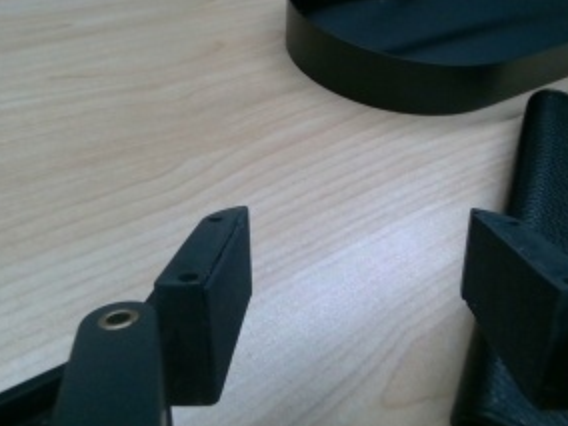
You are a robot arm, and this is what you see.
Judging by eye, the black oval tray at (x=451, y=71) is 21.4 centimeters from the camera.
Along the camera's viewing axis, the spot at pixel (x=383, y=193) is 19.2 centimeters out.
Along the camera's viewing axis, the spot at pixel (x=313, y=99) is 23.8 centimeters out.
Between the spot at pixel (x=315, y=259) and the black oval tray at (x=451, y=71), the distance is 12.5 centimeters.
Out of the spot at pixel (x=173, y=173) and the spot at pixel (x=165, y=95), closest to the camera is the spot at pixel (x=173, y=173).
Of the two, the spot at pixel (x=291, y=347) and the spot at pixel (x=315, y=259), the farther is the spot at pixel (x=315, y=259).
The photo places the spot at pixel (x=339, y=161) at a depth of 20.5 centimeters.
